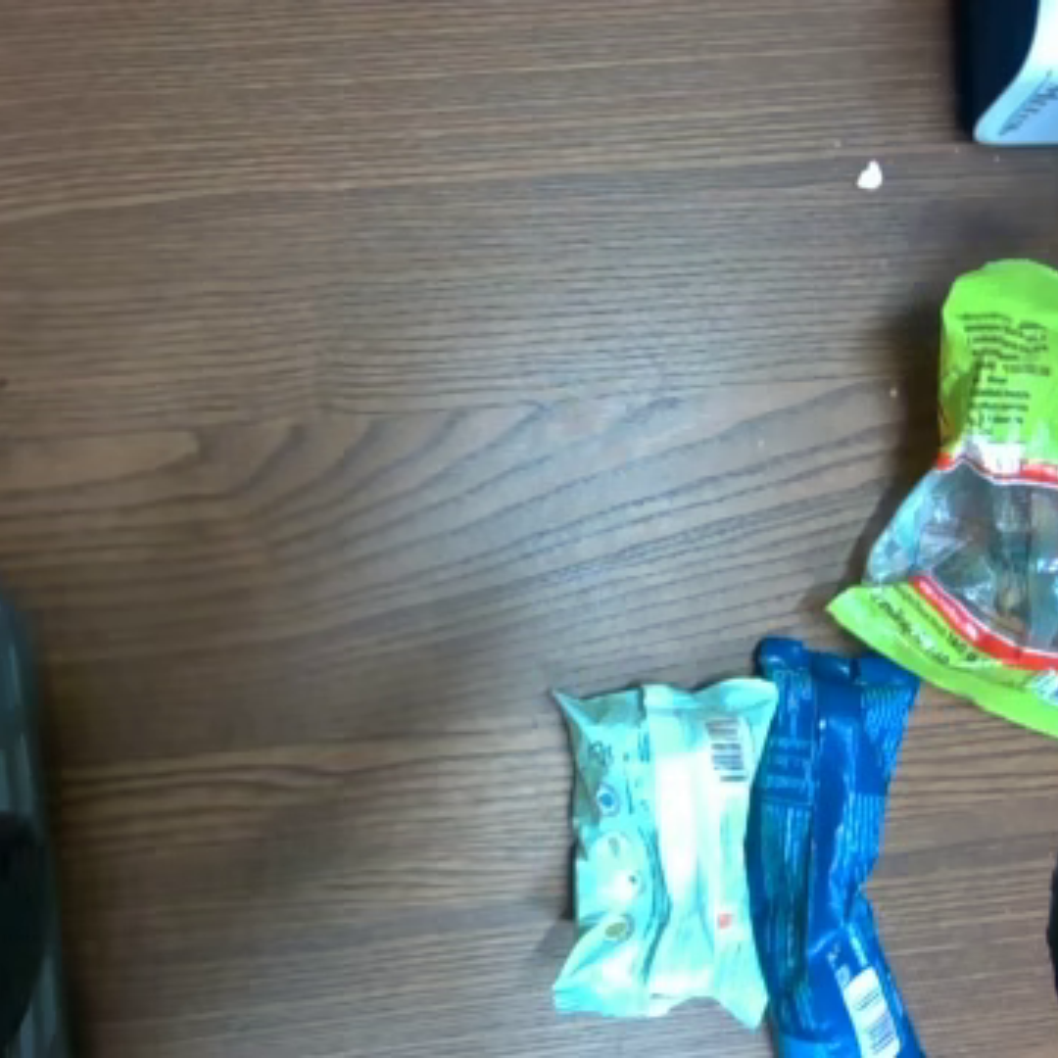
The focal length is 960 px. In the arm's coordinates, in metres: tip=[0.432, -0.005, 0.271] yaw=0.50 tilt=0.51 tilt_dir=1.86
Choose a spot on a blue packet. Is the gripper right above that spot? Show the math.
Blue packet: at (830, 759)
Spot straight below the gripper: (448, 644)
Offset right in the image ≈ 0.141 m
Offset up in the image ≈ -0.040 m
Image right, in the arm's axes = (cos(yaw), sin(yaw)) = (cos(0.50), sin(0.50)) = (0.878, 0.479)
Image up, in the arm's axes = (-sin(yaw), cos(yaw)) = (-0.479, 0.878)
Move = offset right · image right + offset up · image up = 0.141 · (0.878, 0.479) + (-0.040) · (-0.479, 0.878) = (0.143, 0.032) m
New position = tip + move = (0.432, -0.005) + (0.143, 0.032) = (0.575, 0.027) m
Distance to move = √(0.143² + 0.032²) = 0.147 m
Lined up (within 0.02 m)? 0.147 ≥ 0.02, so no
